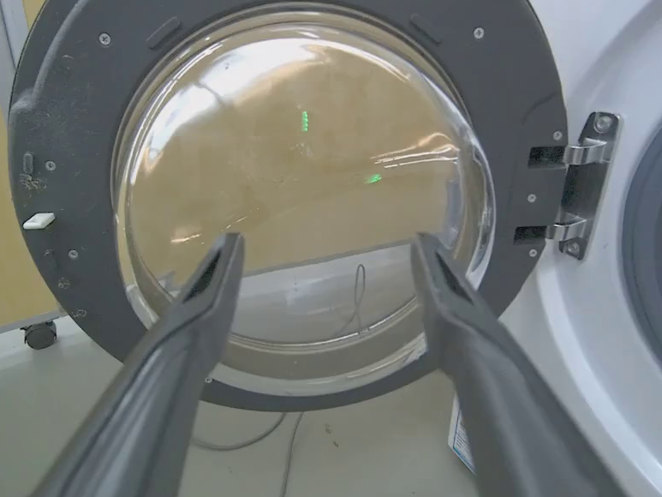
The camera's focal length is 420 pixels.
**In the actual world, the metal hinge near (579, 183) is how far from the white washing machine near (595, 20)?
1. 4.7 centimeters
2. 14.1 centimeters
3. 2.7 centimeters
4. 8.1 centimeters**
2.

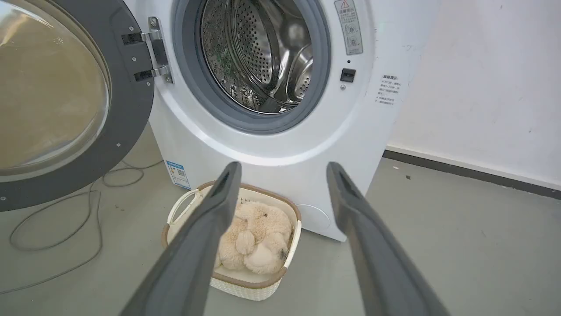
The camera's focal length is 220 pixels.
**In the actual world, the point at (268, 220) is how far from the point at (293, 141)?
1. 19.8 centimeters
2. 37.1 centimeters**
1.

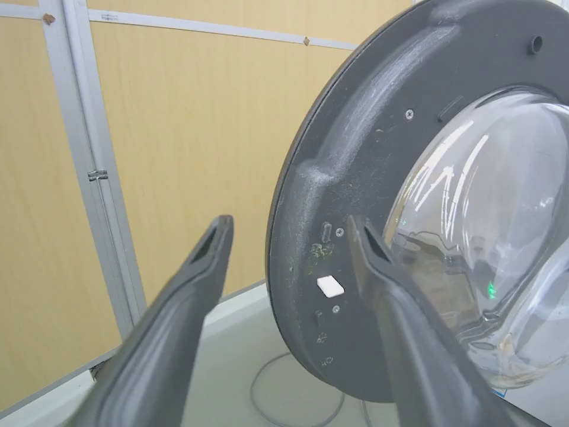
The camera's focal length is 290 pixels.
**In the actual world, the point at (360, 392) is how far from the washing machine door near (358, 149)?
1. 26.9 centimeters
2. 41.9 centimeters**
1.

